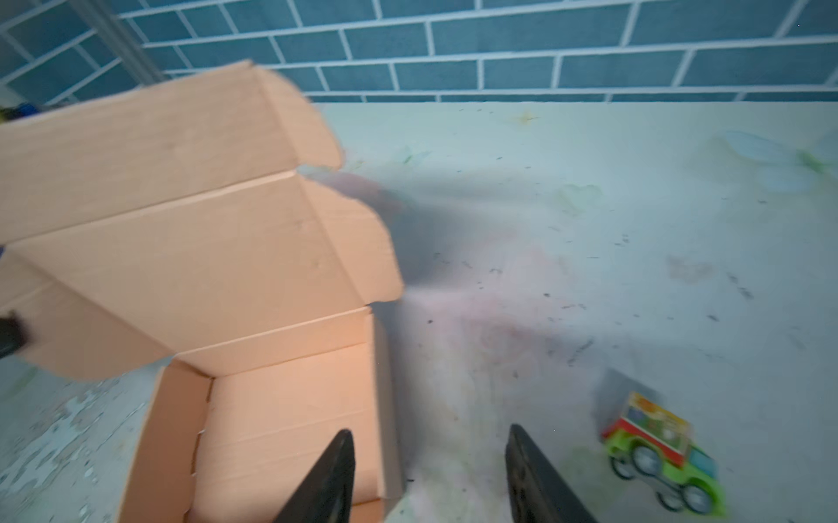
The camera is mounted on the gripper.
For the paper box @ (x=176, y=247) to end up at the toy truck, does it shift right or left?
A: right B: left
-> A
Down or up in the image: which way moves the gripper toward the paper box @ (x=176, y=247)?
A: down B: up
-> B
Which direction on screen, down or up, brings the paper box @ (x=176, y=247) to the toy truck?
A: down B: up
-> A
